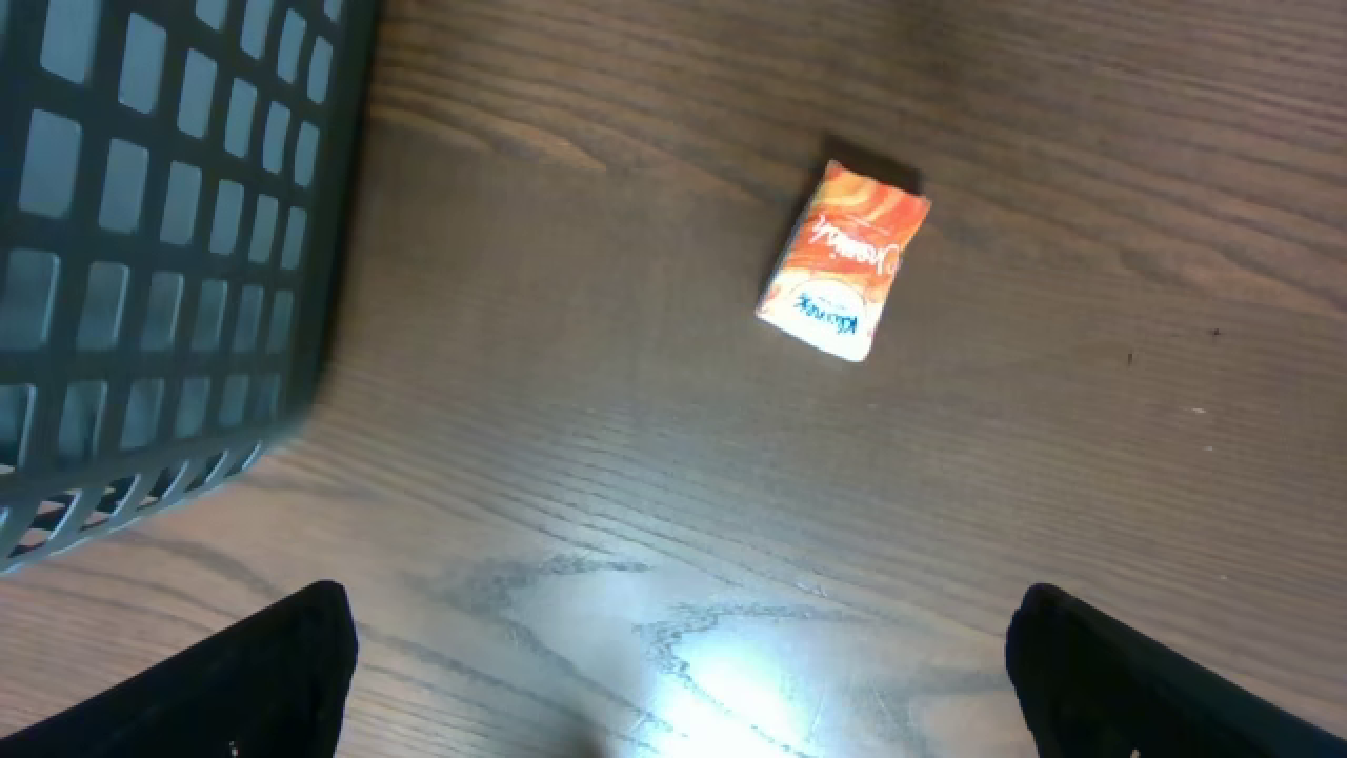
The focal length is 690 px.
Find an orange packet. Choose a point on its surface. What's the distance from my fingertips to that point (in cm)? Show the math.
Where the fingertips would meet: pixel (672, 621), depth ≈ 9.5 cm
Orange packet: pixel (826, 295), depth ≈ 28.8 cm
Forward = object depth - fingertip depth = 28.8 - 9.5 = 19.3 cm
Right of the fingertips ≈ 6.3 cm
Down from the fingertips ≈ -6.9 cm
Straight-line distance = √(forward² + right² + down²) = √(19.3² + 6.3² + (-6.9)²) = 21.4 cm
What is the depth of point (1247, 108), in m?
0.300
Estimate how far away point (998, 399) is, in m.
0.313
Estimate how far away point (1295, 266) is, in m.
0.299
